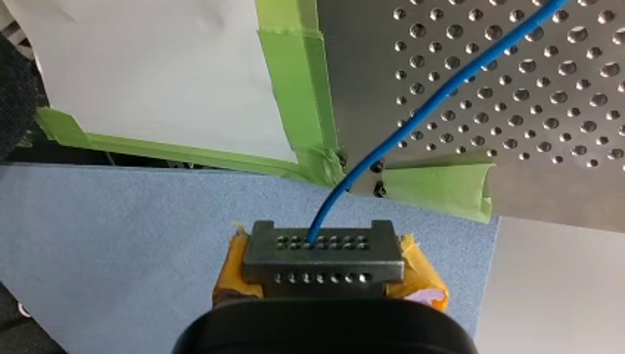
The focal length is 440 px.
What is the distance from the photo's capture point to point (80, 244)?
0.538 meters

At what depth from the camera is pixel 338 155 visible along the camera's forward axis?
1.168 feet

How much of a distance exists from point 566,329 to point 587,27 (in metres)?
0.531

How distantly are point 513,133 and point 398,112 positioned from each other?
2.93 inches

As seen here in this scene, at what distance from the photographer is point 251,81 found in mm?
327

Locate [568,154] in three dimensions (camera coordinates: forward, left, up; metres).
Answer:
(0.285, -0.162, 0.023)

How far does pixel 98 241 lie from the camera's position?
1.735 feet

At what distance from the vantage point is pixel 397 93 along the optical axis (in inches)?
11.46

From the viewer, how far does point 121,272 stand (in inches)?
22.16

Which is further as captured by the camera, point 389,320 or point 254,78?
point 254,78

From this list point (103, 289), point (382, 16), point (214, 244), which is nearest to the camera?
point (382, 16)

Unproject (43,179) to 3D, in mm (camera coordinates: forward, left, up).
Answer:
(476, 290, 11)

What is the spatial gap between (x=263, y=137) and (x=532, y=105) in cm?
20.5

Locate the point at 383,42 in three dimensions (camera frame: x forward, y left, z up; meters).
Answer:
(0.265, -0.041, 0.088)

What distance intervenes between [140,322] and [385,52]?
0.542 meters

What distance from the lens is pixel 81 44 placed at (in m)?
0.366

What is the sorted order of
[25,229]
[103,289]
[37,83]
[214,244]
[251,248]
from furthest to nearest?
[103,289]
[25,229]
[214,244]
[37,83]
[251,248]

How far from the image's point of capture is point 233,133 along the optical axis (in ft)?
1.257

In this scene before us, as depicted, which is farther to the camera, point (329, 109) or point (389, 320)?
point (329, 109)

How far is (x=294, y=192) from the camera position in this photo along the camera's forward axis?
429 millimetres

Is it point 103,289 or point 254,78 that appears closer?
point 254,78

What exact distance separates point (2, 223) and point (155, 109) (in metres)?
0.292

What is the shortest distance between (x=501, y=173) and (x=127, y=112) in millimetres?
326
